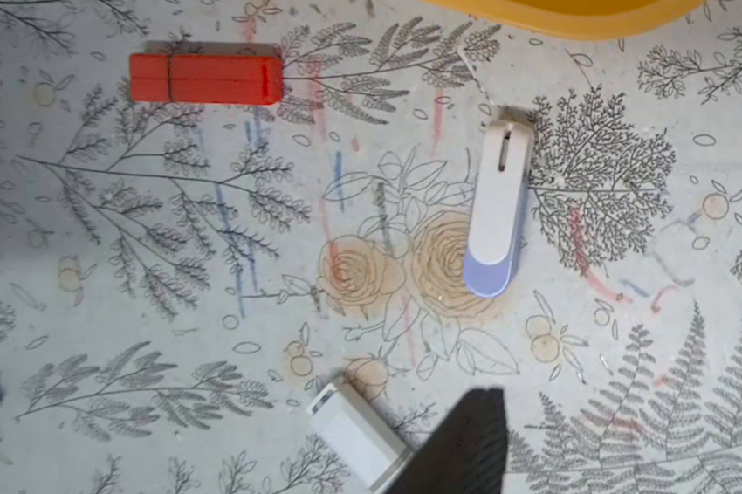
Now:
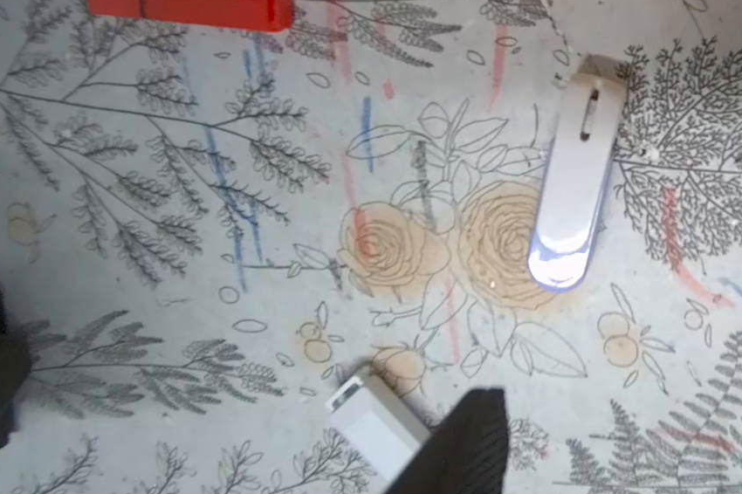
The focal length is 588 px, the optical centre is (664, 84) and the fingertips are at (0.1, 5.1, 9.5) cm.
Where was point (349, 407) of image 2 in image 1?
[326, 413]
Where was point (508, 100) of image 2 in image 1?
[446, 146]
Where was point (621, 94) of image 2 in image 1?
[530, 134]
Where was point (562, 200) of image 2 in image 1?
[487, 222]
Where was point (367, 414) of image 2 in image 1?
[342, 419]
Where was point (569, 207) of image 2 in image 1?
[493, 227]
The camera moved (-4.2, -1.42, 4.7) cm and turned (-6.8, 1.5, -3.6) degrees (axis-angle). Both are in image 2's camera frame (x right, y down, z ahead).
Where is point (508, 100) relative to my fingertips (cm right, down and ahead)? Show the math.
Same point in image 1: (446, 146)
Lens distortion: small
Without the rotation = (446, 146) rotated by (6.8, -1.5, 3.6) degrees = (428, 62)
Disparity in x = 428 − 508 = -80 px
Pixels from centre = 428 − 664 = -236 px
Depth = (focal length × move right − pixels from centre × move ahead) ÷ disparity = (588 × (-4.2) − (-236) × 4.7) ÷ (-80) = (-2469.6 − (-1109.2)) ÷ (-80) = -1360.4 ÷ (-80) = 17.0 cm
Right of the camera = (x − centre x) × depth ÷ focal length = (508 − 664) × 17.0 ÷ 588 = -4.5 cm
Down from the camera = (y − centre y) × depth ÷ focal length = (100 − 84) × 17.0 ÷ 588 = 0.5 cm
From the fingertips = (right, down, depth) − fingertips = (-4.5, 0.5, 17.0) − (0.1, 5.1, 9.5) = (-4.6, -4.6, 7.5) cm
If I closed now, would that point be between the fingertips? no
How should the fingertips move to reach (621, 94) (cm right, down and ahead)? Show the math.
Same point in image 1: (530, 134)
Lens distortion: small
Without the rotation = (530, 134) rotated by (6.8, -1.5, 3.6) degrees = (513, 55)
Disparity in x = 513 − 621 = -108 px
Pixels from centre = 513 − 664 = -151 px
Depth = (focal length × move right − pixels from centre × move ahead) ÷ disparity = (588 × (-4.2) − (-151) × 4.7) ÷ (-108) = (-2469.6 − (-709.7)) ÷ (-108) = -1759.9 ÷ (-108) = 16.3 cm
Right of the camera = (x − centre x) × depth ÷ focal length = (621 − 664) × 16.3 ÷ 588 = -1.2 cm
Down from the camera = (y − centre y) × depth ÷ focal length = (94 − 84) × 16.3 ÷ 588 = 0.3 cm
From the fingertips = (right, down, depth) − fingertips = (-1.2, 0.3, 16.3) − (0.1, 5.1, 9.5) = (-1.3, -4.8, 6.8) cm
If I closed now, would that point be between the fingertips? no
